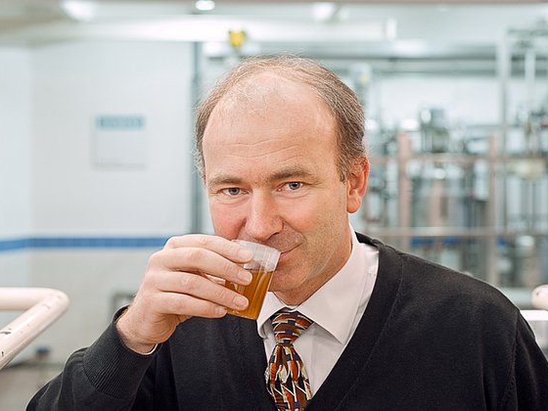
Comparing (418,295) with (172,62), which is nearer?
(418,295)

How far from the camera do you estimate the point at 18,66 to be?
577cm

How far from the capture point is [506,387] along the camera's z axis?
1345mm

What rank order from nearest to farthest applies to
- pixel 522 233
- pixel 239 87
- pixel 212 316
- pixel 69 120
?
1. pixel 212 316
2. pixel 239 87
3. pixel 522 233
4. pixel 69 120

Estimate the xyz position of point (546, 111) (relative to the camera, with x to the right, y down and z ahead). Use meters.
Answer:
(1.77, -0.61, 5.20)

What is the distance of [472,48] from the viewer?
5.81 m

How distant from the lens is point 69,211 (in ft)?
19.0

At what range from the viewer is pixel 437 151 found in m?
5.08

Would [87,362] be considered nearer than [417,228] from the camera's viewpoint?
Yes

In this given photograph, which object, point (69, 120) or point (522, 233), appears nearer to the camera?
point (522, 233)

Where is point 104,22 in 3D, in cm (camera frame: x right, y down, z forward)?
(-110, -119, 531)

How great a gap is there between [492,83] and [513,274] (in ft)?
5.55

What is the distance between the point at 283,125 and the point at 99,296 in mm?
4733

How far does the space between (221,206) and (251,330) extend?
28 cm

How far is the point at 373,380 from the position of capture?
4.32ft

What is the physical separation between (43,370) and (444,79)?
140 inches

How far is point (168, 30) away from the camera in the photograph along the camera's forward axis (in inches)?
197

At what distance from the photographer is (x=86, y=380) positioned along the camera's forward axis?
1203mm

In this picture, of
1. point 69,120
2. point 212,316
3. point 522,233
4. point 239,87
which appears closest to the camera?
point 212,316

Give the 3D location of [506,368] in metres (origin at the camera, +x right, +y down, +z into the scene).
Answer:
(0.39, 0.27, 1.35)

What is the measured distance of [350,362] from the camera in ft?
4.32

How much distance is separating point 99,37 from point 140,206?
1.21 m

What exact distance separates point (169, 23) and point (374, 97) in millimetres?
1457
